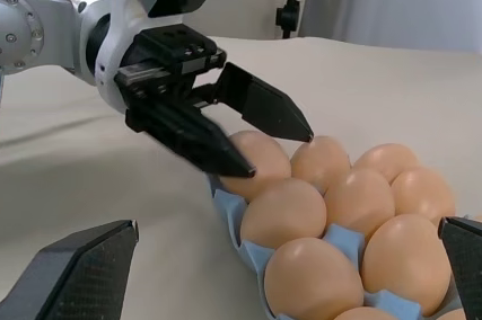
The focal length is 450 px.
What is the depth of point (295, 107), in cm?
28.5
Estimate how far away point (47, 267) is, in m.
0.070
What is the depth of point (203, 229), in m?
0.269
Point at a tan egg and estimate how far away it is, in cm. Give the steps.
Location: (313, 283)
Endpoints: (270, 306), (348, 259)
Apparent size = sqrt((348 - 270)**2 + (306 - 259)**2) = 91 px
Real size ~ 4.1 cm
Depth = focal length * real size / apparent size = 450 * 4.1 / 91 = 20.3 cm
